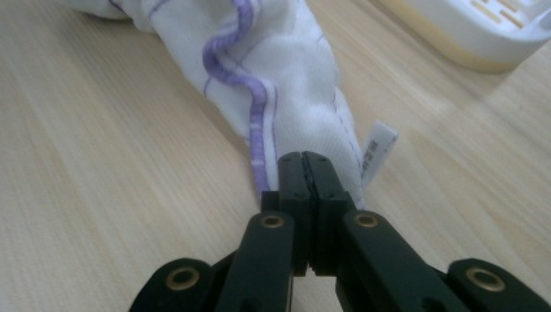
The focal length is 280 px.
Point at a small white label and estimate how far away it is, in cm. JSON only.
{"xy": [378, 152], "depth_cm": 9.5}
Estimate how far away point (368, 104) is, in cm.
15.2
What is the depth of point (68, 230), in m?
0.12
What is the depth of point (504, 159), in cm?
14.4
